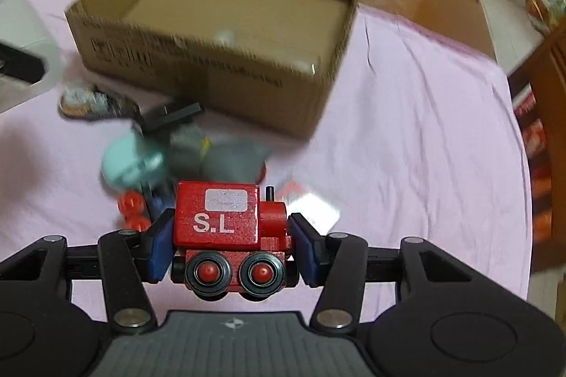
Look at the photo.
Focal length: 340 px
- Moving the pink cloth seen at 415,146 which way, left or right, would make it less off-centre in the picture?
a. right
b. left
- b. left
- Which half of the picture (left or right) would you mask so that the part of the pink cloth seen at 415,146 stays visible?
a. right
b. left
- b. left
